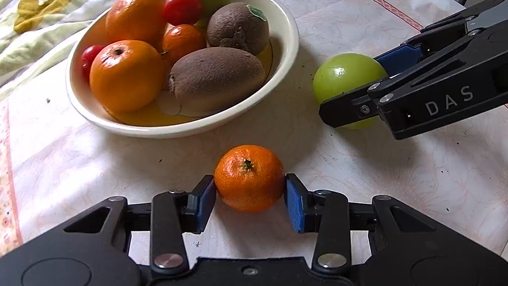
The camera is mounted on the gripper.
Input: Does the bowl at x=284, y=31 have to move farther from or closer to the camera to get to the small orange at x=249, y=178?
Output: Closer
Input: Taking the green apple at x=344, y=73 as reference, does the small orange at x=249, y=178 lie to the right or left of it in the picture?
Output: Left
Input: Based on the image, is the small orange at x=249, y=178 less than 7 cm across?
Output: Yes
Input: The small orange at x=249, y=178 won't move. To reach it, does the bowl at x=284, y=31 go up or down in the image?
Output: Down
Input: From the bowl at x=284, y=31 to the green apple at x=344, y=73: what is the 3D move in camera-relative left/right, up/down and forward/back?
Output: Right by 3.3 cm, down by 4.4 cm and back by 5.1 cm
